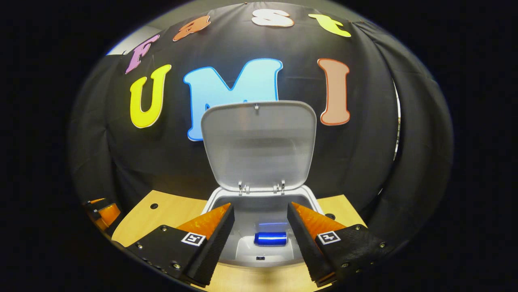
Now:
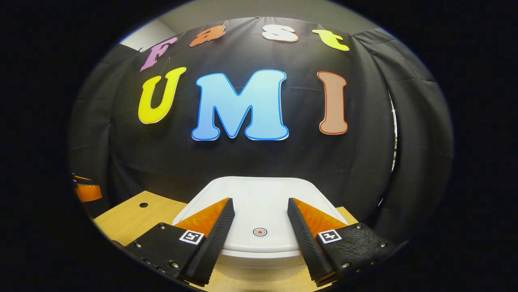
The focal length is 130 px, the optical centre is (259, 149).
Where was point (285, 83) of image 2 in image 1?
[282, 73]
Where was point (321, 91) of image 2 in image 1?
[322, 79]
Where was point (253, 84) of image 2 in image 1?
[246, 77]
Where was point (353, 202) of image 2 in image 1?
[353, 190]
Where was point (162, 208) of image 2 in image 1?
[172, 207]
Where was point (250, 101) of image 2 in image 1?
[244, 95]
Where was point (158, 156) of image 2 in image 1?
[159, 157]
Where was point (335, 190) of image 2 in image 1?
[336, 179]
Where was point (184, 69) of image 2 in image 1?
[169, 66]
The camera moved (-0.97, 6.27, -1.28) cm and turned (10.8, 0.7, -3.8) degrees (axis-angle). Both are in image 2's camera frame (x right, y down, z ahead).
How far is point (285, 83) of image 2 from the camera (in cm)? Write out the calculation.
Same point in image 1: (282, 73)
Lens distortion: too large to triangulate
Depth by eye ≈ 39.2 cm
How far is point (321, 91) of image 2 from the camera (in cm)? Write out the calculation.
Same point in image 1: (322, 79)
Lens distortion: too large to triangulate
Depth by eye ≈ 39.8 cm
